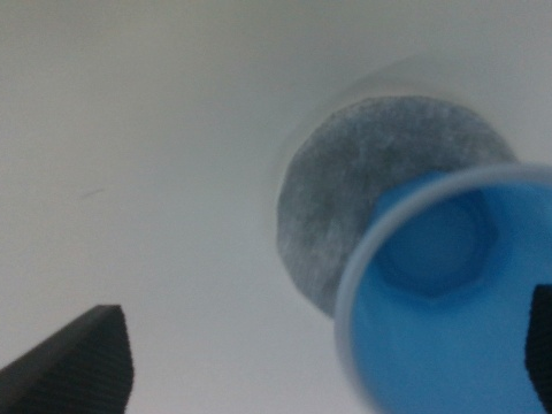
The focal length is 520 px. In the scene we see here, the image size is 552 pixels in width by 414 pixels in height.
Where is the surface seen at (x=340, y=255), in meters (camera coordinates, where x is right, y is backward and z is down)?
(0.024, -0.191, 0.018)

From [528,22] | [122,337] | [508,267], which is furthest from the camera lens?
[508,267]

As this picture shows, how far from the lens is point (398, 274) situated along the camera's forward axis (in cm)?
19.4

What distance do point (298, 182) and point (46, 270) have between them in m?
0.097

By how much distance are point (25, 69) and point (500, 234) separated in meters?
0.176

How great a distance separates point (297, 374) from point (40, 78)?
0.460 ft

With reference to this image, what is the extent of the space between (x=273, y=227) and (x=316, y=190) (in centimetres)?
2.1

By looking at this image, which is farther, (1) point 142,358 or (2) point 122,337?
(1) point 142,358

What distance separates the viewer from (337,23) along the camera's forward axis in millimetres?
171

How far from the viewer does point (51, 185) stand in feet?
0.618

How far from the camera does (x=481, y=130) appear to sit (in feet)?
0.573

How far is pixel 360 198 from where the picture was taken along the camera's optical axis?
18.5cm

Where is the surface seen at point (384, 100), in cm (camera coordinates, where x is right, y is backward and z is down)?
(3.7, -17.8, -3.7)

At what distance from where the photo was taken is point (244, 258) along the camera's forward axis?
193 millimetres

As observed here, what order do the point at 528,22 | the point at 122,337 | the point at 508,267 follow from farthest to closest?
the point at 508,267
the point at 528,22
the point at 122,337

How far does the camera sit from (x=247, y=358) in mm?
203

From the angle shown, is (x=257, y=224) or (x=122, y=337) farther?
(x=257, y=224)

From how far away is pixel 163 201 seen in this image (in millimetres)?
191

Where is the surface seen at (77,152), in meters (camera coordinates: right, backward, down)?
(-0.068, -0.185, -0.019)

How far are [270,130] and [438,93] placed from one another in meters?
0.059

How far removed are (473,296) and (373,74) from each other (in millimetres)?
90

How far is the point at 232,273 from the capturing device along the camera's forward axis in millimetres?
195

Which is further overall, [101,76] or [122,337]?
[101,76]
